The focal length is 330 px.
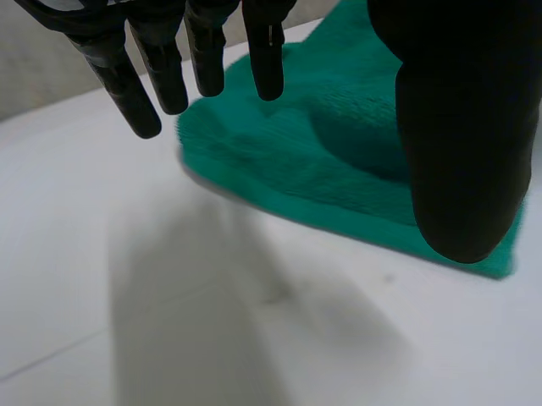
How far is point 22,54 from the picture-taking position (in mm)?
515

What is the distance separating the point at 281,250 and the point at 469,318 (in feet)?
0.31

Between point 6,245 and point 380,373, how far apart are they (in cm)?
26.0

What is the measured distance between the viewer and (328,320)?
14.7cm

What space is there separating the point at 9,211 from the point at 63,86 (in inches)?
14.72

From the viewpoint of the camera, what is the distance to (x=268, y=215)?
0.694 ft

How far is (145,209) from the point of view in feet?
0.79

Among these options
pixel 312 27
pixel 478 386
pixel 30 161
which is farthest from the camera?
pixel 312 27

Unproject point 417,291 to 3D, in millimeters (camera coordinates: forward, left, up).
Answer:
(151, -66, -39)

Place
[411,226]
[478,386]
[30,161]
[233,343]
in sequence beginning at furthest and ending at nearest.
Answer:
[30,161]
[411,226]
[233,343]
[478,386]

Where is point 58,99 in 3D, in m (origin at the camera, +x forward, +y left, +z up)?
(0.563, 0.365, 0.182)

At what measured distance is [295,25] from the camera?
670 millimetres

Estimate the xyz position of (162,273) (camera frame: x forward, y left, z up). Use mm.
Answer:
(187, 62, -38)

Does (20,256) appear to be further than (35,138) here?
No

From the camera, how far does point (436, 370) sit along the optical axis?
0.12m

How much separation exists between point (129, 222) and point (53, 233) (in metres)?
0.06

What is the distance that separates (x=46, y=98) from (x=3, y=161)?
9.30 inches

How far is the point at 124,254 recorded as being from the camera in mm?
205

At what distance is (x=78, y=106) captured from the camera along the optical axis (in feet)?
1.67

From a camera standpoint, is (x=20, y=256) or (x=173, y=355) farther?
(x=20, y=256)

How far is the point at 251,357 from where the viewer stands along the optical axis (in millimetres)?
140

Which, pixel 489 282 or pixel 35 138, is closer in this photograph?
pixel 489 282

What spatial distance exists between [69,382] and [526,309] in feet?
0.65
